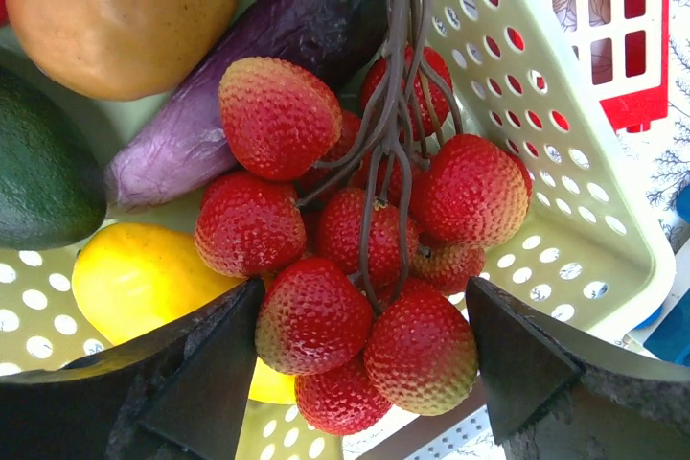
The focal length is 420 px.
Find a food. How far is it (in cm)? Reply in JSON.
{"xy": [33, 205], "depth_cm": 13.8}
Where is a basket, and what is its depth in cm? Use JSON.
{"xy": [586, 263], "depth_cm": 17.2}
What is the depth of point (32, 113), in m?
0.14
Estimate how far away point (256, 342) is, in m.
0.13
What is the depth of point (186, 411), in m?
0.09
